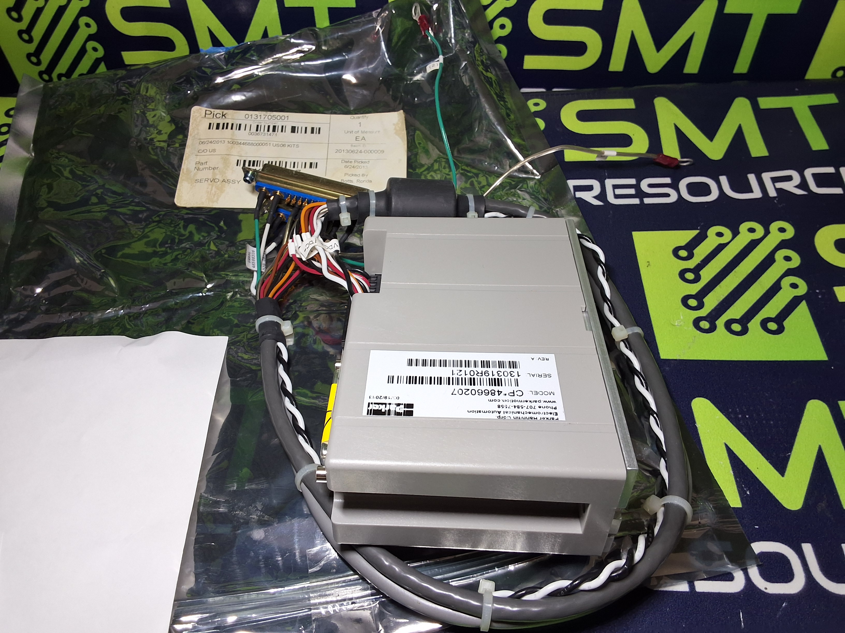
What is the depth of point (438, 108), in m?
0.38
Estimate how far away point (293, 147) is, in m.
0.39
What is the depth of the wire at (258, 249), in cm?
30.1
